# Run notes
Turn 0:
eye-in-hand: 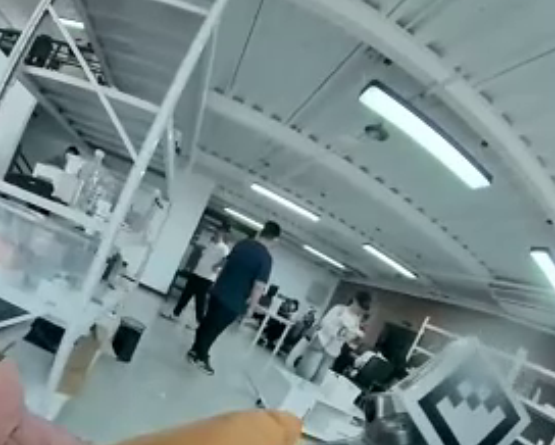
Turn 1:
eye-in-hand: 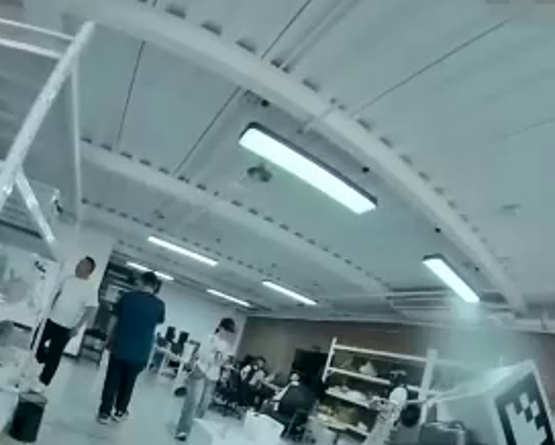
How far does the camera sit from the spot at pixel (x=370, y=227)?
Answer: 371.3 centimetres
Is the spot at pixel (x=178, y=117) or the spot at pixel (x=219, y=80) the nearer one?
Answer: The spot at pixel (x=219, y=80)
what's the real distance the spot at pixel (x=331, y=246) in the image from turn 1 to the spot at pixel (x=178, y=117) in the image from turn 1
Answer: 266.3 centimetres
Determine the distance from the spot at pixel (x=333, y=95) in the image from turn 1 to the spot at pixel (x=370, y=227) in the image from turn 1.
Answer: 183.1 centimetres
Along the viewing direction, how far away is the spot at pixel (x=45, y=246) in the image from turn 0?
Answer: 87.4 centimetres
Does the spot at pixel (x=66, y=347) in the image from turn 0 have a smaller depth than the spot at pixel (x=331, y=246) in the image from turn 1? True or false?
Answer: True
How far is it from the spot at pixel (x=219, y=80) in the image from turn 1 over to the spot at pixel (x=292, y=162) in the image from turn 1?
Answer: 78.7 centimetres
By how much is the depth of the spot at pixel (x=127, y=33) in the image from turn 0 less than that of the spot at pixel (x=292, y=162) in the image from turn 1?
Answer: 119.3 centimetres
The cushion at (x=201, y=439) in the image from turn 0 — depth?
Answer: 37.7 centimetres
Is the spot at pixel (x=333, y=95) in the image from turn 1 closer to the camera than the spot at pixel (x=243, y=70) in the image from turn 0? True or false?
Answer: True
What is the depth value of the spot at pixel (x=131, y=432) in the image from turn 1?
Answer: 232.5 centimetres
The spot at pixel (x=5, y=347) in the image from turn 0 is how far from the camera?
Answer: 104.3 centimetres
